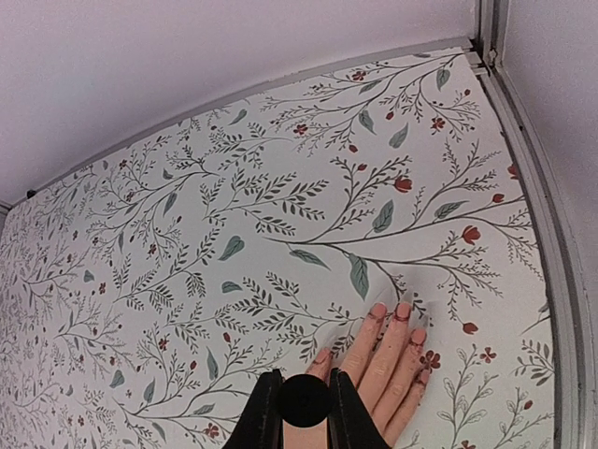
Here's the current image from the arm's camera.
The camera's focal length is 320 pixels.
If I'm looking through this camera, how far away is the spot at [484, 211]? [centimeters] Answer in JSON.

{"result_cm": 23.5}

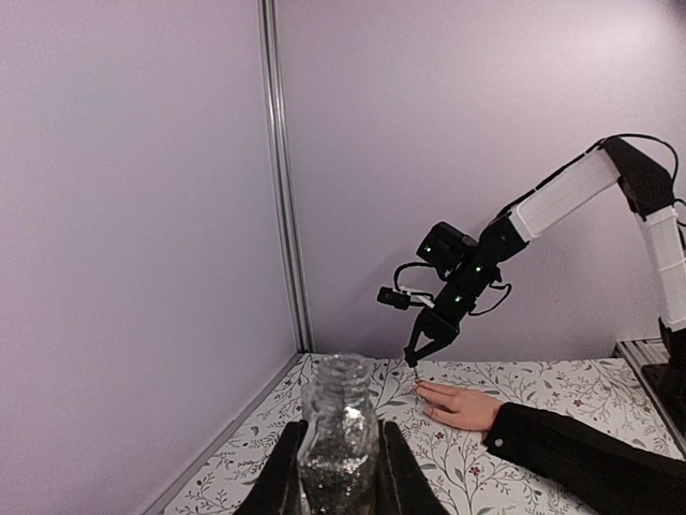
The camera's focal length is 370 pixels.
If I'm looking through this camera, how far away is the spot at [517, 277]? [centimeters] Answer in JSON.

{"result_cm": 67.8}

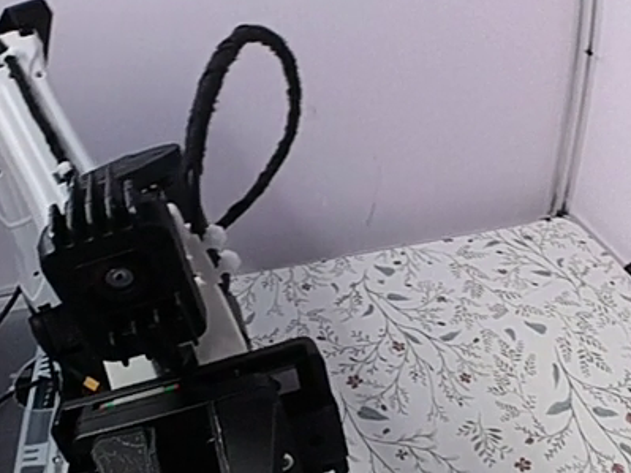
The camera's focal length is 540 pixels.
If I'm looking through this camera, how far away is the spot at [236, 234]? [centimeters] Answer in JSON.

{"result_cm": 79.5}

